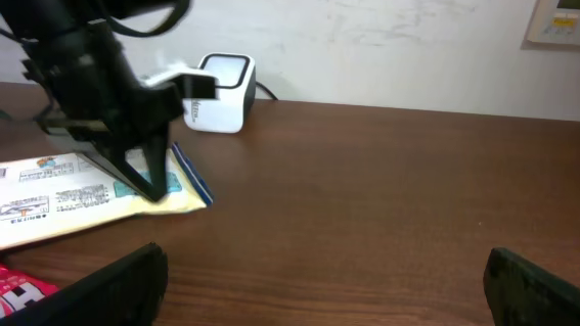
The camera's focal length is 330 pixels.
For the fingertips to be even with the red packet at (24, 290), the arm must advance 10 cm.
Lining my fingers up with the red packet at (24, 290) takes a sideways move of 22 cm left.
